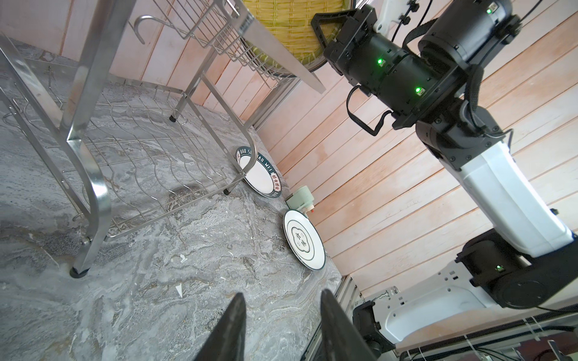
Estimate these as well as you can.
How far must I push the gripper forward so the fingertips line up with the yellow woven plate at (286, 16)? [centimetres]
~34.9 cm
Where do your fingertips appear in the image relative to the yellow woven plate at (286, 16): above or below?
below
